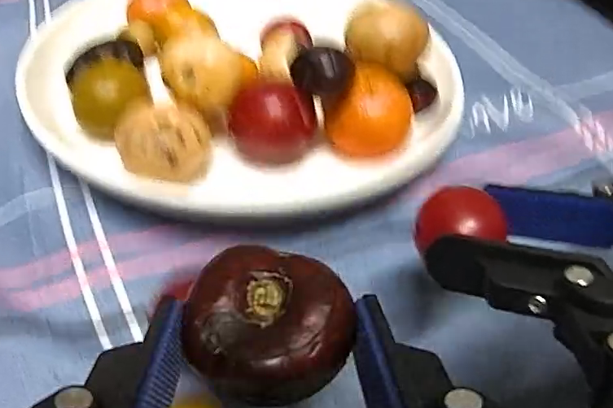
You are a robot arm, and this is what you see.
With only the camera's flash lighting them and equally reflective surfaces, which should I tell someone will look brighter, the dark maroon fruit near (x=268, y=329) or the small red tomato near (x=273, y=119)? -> the dark maroon fruit
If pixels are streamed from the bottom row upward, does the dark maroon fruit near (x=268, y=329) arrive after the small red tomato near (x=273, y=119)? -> no
